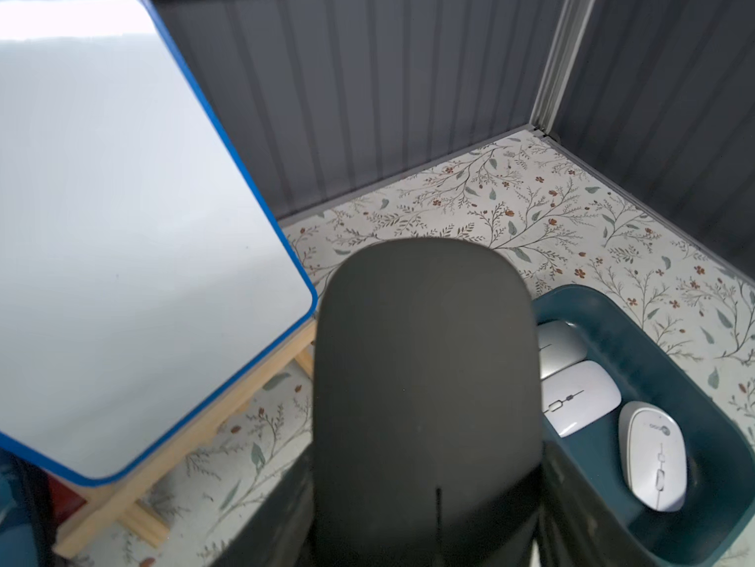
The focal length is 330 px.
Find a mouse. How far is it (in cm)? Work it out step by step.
Position in the image: (650, 434)
Edge pixels: (621, 459), (685, 454)
Size in the image = √((685 − 621)² + (459 − 454)²) = 64 px
Physical size ≈ 6.5 cm
Distance from the camera = focal length × physical size / size in the image = 330 × 6.5 / 64 = 33.5 cm
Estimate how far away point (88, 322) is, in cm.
22.4
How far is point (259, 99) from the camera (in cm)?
43.8
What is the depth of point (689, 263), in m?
0.532
